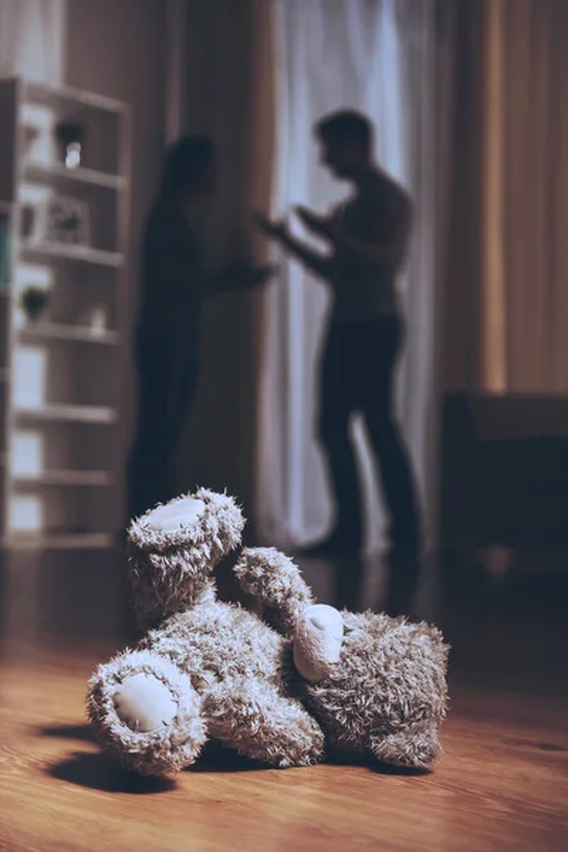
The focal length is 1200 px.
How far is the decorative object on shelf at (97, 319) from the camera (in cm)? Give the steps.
Opposite edges: (98, 306), (97, 335)
Real span ≈ 12.1 cm
Span in pixels = √((98 − 97)² + (335 − 306)²) = 29 px
Distance = focal length × real span ÷ span in pixels = 1200 × 12.1 ÷ 29 = 500.7 cm
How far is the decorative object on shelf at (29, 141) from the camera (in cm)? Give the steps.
Opposite edges: (27, 123), (28, 156)
Real span ≈ 13.7 cm
Span in pixels = √((28 − 27)² + (156 − 123)²) = 33 px
Distance = focal length × real span ÷ span in pixels = 1200 × 13.7 ÷ 33 = 498.2 cm
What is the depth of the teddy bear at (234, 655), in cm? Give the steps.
Opposite edges: (89, 680), (446, 680)
Real span ≈ 26.4 cm
Span in pixels = 446 − 89 = 357 px
Distance = focal length × real span ÷ span in pixels = 1200 × 26.4 ÷ 357 = 88.7 cm
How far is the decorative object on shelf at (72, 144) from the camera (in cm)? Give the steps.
Opposite edges: (72, 120), (68, 168)
Real span ≈ 20.0 cm
Span in pixels = √((72 − 68)² + (168 − 120)²) = 48 px
Distance = focal length × real span ÷ span in pixels = 1200 × 20.0 ÷ 48 = 500.0 cm
